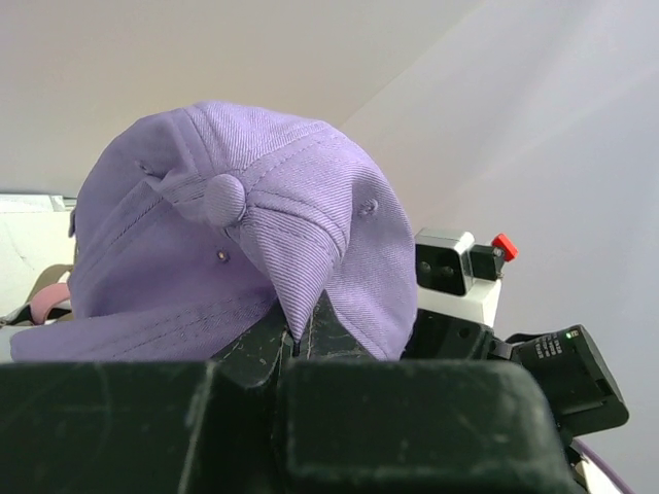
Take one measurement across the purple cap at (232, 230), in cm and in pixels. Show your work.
True size ~ 12.7 cm
Opposite edges: (75, 232), (410, 229)
Size in the image = sqrt((410 - 75)**2 + (232 - 229)**2) = 335 px
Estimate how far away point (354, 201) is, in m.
0.140
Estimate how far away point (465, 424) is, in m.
0.031
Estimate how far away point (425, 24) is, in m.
0.649
